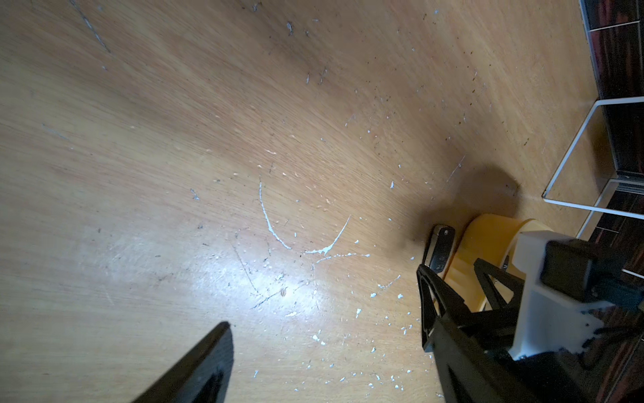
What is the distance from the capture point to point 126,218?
0.500 feet

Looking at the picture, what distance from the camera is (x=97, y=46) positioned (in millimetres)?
127

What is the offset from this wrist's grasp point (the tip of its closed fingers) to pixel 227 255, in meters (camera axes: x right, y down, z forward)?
(-0.087, -0.010, 0.095)

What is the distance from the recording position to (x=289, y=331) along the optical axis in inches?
9.46

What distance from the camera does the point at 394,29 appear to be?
0.21 metres

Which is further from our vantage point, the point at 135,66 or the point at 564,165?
the point at 564,165

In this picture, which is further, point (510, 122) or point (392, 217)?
point (510, 122)

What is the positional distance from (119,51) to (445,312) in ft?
0.97

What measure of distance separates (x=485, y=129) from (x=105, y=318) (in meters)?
0.44

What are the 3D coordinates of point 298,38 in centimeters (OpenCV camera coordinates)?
(-2.4, -11.9, 17.3)

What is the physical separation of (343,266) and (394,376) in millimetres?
238

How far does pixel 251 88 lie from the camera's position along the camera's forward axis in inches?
6.59

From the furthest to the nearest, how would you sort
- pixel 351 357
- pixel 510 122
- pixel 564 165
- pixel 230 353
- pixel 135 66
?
1. pixel 564 165
2. pixel 510 122
3. pixel 351 357
4. pixel 135 66
5. pixel 230 353

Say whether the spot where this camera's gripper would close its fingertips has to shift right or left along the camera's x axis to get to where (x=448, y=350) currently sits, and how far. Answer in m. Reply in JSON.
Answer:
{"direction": "right", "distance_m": 0.045}

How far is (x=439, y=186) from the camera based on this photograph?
0.960 feet

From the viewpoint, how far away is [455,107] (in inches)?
10.62

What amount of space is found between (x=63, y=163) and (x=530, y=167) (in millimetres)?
569

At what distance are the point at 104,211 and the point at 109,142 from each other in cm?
4.2

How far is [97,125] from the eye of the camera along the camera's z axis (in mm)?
135

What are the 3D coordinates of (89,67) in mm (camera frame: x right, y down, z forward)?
(-137, -72, 128)

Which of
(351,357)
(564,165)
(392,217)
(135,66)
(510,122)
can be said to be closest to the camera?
(135,66)

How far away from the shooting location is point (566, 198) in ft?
1.64

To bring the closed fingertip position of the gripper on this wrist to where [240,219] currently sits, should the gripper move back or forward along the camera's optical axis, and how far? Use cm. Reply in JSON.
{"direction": "forward", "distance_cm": 9.2}

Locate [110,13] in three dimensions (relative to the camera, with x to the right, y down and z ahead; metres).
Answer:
(-0.123, -0.100, 0.126)

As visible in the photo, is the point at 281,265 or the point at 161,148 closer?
the point at 161,148

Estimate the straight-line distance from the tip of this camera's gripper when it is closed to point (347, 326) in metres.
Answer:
0.21

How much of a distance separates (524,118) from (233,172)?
422mm
